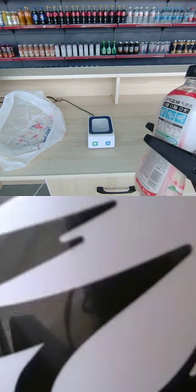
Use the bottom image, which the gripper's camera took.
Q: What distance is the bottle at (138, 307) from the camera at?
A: The camera is 2.2 in from the bottle at (138, 307).
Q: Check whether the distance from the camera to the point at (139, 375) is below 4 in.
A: Yes
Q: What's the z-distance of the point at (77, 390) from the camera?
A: About 2.5 in from the camera.
